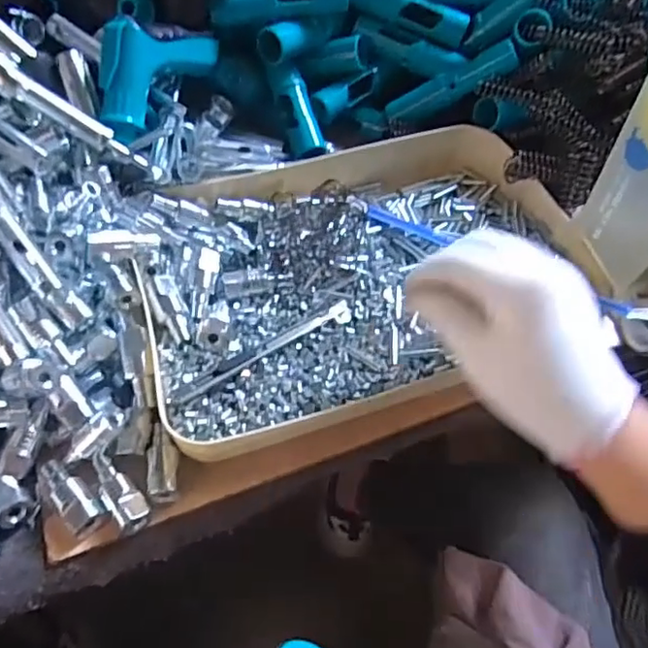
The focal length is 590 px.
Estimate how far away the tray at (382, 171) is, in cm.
44.8
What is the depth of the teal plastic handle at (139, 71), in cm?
46.6
